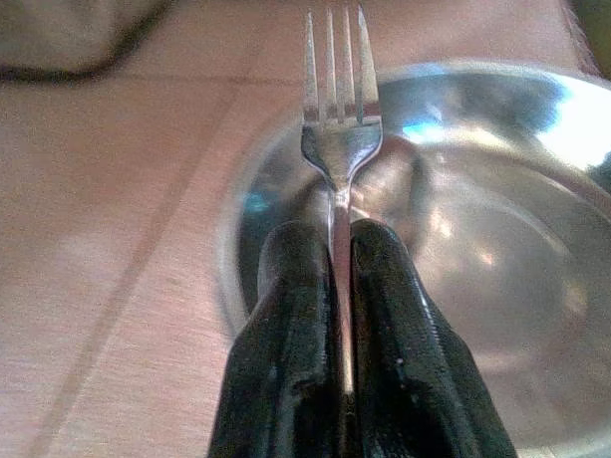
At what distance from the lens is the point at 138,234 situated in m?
0.175

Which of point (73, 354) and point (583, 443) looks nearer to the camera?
point (583, 443)

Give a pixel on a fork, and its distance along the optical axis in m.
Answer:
[340, 122], 0.124 m

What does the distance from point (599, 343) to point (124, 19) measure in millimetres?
276

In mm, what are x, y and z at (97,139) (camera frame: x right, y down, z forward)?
(-110, -47, 215)

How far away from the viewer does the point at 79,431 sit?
0.429 feet

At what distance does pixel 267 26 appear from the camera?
263 mm

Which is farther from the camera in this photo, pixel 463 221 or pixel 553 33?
pixel 553 33

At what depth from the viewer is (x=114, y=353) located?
0.475ft

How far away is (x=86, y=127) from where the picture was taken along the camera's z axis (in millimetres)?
222

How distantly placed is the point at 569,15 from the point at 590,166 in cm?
14.8

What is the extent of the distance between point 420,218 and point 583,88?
0.079 meters

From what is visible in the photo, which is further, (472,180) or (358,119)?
(472,180)

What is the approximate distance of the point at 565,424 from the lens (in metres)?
0.113

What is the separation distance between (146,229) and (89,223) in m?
0.029

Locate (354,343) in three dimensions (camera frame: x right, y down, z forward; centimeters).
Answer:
(0.9, 2.1, 7.5)

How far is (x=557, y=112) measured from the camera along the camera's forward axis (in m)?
0.157

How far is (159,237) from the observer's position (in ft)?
0.565
